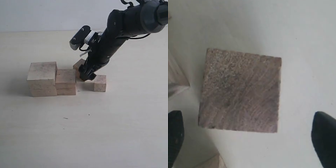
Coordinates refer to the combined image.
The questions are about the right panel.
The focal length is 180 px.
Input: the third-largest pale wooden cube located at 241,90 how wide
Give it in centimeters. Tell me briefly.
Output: Approximately 4.9 cm.
